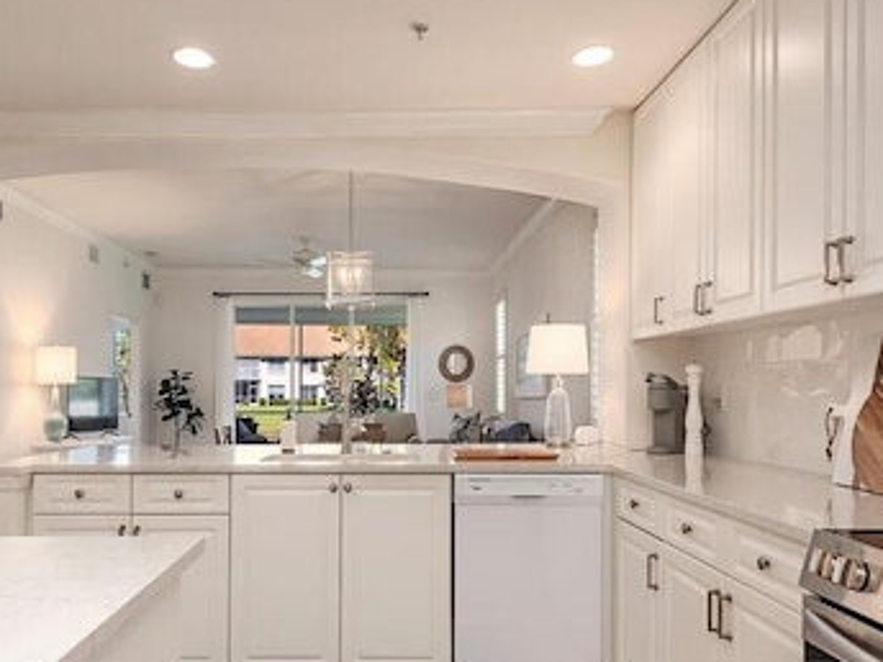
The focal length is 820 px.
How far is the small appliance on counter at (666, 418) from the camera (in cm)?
340.0
